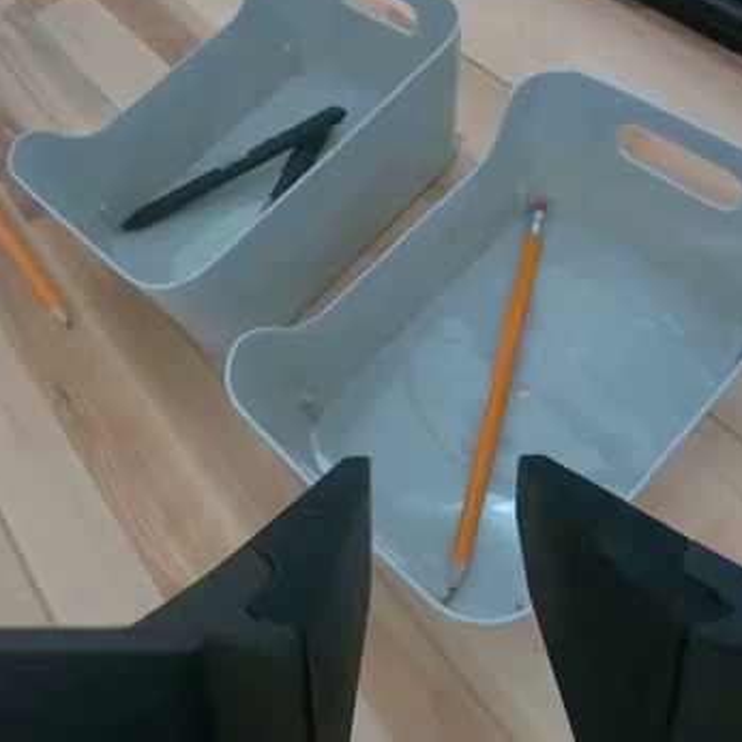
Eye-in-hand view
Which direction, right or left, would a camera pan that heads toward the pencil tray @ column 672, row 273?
right
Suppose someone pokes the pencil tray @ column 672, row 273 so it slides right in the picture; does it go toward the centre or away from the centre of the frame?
away from the centre
